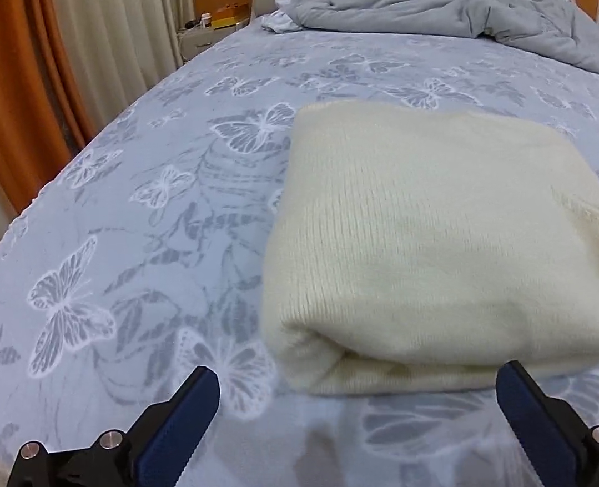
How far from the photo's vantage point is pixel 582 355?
0.134 meters

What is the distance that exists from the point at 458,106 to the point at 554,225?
34.2 cm

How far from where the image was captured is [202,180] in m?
0.333

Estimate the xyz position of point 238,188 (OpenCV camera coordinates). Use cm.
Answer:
(-5.7, -5.1, 31.4)

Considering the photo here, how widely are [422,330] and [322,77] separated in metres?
0.525

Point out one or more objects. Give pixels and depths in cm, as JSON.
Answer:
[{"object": "blue-grey butterfly bedspread", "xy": [134, 238], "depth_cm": 28.2}, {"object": "rumpled grey duvet", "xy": [445, 10], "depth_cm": 87.7}, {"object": "cream knitted garment", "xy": [439, 249], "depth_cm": 14.0}]

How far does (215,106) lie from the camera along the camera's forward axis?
1.606ft

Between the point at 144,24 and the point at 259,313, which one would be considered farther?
the point at 144,24

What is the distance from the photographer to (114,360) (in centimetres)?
19.7

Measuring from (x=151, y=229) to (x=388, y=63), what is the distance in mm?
558

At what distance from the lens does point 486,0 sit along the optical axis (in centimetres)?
79.3

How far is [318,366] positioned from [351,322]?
38mm

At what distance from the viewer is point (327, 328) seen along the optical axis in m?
0.129

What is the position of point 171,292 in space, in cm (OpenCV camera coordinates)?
(-9.3, 3.3, 23.3)

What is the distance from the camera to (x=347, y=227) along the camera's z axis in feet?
0.484

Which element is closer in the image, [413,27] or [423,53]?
[423,53]

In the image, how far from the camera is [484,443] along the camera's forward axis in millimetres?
133

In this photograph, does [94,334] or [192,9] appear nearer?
[94,334]
